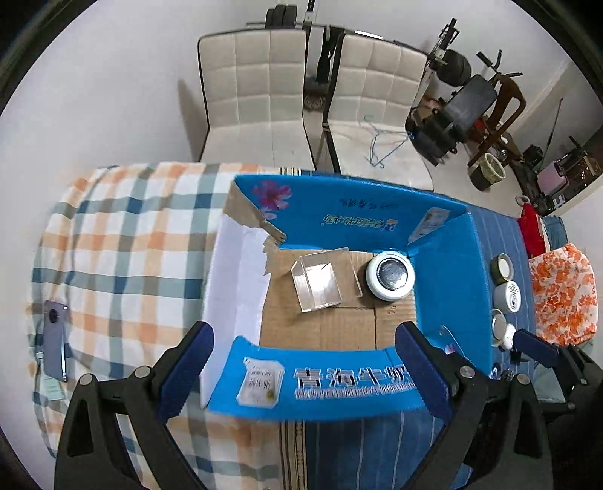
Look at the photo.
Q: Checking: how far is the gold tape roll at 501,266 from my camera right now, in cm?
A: 35.7
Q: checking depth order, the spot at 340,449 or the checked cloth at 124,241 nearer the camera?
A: spot at 340,449
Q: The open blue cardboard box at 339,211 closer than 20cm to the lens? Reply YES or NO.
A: NO.
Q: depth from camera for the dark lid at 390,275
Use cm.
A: 31.0
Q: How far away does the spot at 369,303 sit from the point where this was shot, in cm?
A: 32.6
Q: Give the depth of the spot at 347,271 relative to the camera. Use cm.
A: 33.8
